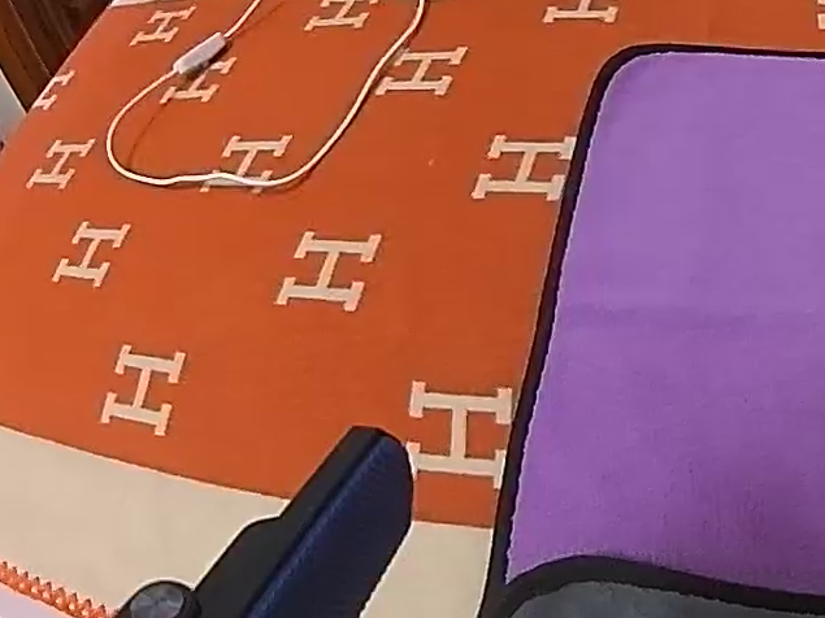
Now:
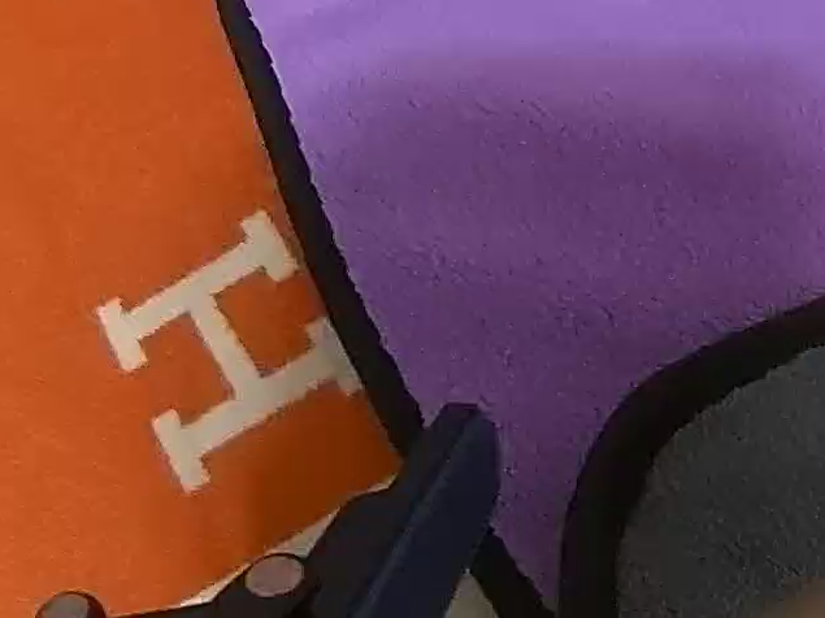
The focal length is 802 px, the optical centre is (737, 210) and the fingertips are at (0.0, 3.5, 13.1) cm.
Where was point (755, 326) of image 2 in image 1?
[660, 567]
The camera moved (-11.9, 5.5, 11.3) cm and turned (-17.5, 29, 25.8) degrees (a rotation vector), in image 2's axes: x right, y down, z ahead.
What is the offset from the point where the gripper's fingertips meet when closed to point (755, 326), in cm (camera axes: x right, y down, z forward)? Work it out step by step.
In image 1: (660, 567)
Lens distortion: noticeable, but triangulation still works here
Without the rotation = (660, 567) rotated by (17.5, -29, -25.8) degrees = (362, 425)
Shift in x = 362 - 755 = -393 px
Pixels from centre = 362 - 737 = -375 px
Depth = (focal length * move right - pixels from centre * move ahead) / shift = (802 * (-11.9) - (-375) * 11.3) / (-393) = (-9543.8 - (-4237.5)) / (-393) = -5306.3 / (-393) = 13.5 cm
Right of the camera = (x - centre x) * depth / focal length = (755 - 737) * 13.5 / 802 = 0.3 cm
Down from the camera = (y - centre y) * depth / focal length = (326 - 210) * 13.5 / 802 = 2.0 cm
Offset = (right, down, depth) - fingertips = (0.3, 2.0, 13.5) - (0.0, 3.5, 13.1) = (0.3, -1.5, 0.4) cm
If I closed now, would that point be between the fingertips? maybe
